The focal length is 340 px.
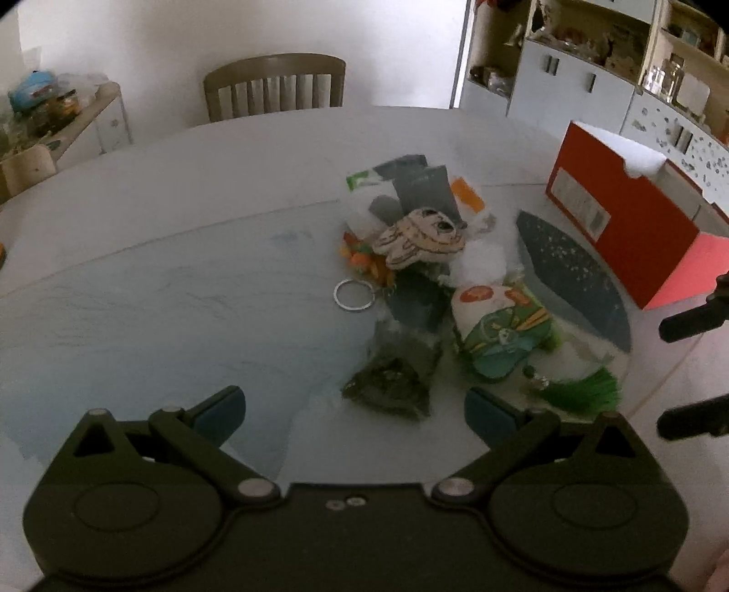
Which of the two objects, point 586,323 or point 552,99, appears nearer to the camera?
point 586,323

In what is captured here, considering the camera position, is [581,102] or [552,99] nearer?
[581,102]

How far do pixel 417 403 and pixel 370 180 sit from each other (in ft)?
0.529

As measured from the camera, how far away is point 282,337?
210mm

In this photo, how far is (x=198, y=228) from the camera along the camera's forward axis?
27.8 centimetres

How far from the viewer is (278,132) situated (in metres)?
0.422

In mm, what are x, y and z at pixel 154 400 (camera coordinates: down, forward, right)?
(54, 173, -123)

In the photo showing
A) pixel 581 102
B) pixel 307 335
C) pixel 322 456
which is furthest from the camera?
pixel 581 102

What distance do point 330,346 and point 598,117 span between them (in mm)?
2310

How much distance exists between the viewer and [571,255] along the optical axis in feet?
0.949

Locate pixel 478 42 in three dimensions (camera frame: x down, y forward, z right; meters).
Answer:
(-2.327, 2.120, 1.042)

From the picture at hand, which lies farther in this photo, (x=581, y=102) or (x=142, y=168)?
(x=581, y=102)

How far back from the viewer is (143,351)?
0.194 metres

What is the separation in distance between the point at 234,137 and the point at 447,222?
0.360m

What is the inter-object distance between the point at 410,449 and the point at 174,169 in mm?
404

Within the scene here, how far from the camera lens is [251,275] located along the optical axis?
24.3cm

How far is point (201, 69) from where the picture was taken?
0.802 meters

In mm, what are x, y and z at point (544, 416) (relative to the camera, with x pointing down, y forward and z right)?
(33, 90, 57)

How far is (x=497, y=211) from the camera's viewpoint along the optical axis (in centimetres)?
32.5

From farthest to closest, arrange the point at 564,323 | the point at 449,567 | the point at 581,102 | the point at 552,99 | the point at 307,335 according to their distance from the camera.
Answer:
the point at 552,99 > the point at 581,102 > the point at 564,323 > the point at 307,335 > the point at 449,567

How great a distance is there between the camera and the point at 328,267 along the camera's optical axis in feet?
0.830

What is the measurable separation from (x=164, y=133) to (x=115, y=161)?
2.349ft

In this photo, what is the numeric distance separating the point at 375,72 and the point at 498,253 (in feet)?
3.801
